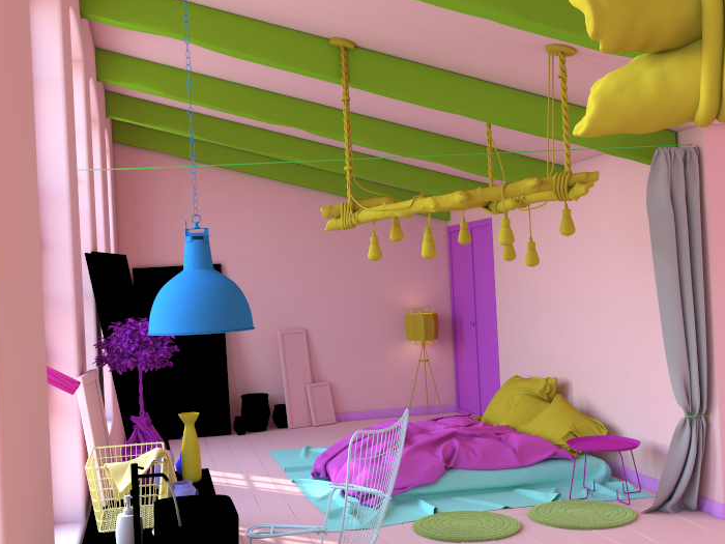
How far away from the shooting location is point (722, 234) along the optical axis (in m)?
6.98

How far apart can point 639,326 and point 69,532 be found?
520 centimetres

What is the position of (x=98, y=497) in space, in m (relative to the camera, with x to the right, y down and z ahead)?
(-1.30, 1.12, 4.48)

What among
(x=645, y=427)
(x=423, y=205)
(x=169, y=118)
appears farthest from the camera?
(x=169, y=118)

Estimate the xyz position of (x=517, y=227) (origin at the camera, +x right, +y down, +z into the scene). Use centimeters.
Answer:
(174, -50, 1045)

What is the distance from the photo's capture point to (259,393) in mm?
12091

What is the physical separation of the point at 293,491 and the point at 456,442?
155 cm

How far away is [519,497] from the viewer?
781 centimetres

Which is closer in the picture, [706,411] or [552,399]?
[706,411]

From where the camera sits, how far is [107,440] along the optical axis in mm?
5037

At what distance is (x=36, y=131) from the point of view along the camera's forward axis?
4764 mm

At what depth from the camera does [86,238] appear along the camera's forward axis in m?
6.52

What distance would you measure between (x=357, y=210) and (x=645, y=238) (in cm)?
267

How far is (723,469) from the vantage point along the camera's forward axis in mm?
6946

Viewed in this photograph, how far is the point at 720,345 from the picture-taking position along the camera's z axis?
22.8ft

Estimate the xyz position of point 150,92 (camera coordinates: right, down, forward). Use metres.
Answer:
(-1.96, -1.65, 8.40)

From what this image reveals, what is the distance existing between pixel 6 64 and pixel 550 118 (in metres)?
5.04

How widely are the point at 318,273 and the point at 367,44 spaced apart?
605cm

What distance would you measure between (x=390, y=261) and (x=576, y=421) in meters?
4.66

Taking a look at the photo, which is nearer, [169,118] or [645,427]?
[645,427]

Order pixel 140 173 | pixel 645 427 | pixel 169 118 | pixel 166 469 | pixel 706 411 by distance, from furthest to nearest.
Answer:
pixel 140 173 > pixel 169 118 > pixel 645 427 > pixel 706 411 > pixel 166 469

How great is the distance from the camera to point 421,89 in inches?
268

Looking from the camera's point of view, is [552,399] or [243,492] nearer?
[243,492]
